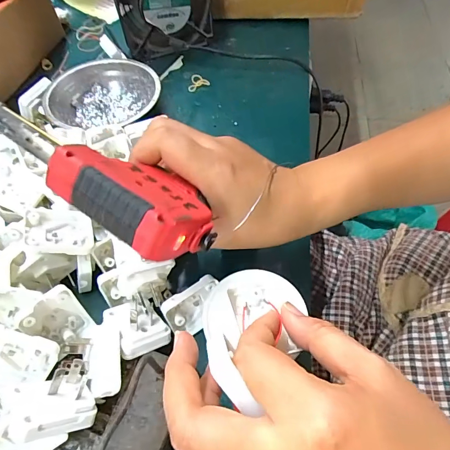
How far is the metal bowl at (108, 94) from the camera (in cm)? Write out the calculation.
Opposite edges: (42, 100), (161, 88)
True size ≈ 13.8 cm
Size in pixels = √((161 - 42)² + (100 - 88)²) = 120 px
Focal length ≈ 360 px
Depth = focal length × true size / size in pixels = 360 × 13.8 / 120 = 41.4 cm
